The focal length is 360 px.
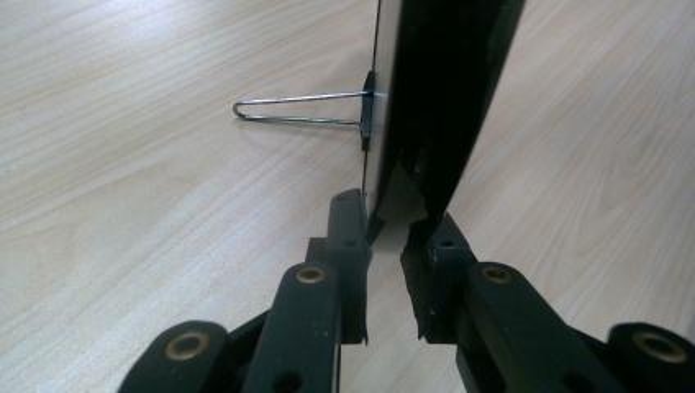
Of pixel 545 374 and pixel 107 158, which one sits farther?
pixel 107 158

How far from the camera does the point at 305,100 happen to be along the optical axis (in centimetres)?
20.8

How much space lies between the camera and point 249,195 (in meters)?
0.18

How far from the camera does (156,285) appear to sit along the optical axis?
0.494ft

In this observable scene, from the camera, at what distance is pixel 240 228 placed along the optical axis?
168mm

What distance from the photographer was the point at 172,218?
0.16 m

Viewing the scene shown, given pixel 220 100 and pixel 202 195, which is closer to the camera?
pixel 202 195

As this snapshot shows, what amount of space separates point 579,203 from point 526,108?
0.241 feet

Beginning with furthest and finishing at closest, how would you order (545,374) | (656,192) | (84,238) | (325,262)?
1. (656,192)
2. (84,238)
3. (325,262)
4. (545,374)

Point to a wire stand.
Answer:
(295,112)

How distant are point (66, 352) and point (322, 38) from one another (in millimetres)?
210

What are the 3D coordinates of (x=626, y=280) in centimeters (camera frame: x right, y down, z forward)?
(16.1, 4.9, 20.4)

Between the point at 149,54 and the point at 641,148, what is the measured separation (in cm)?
33.2

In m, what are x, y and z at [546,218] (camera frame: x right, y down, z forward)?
(0.118, 0.013, 0.211)

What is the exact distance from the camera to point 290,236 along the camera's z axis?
0.17 m

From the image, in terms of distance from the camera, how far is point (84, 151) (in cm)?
16.7

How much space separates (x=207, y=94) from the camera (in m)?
0.20

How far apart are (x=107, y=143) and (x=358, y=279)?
0.16 metres
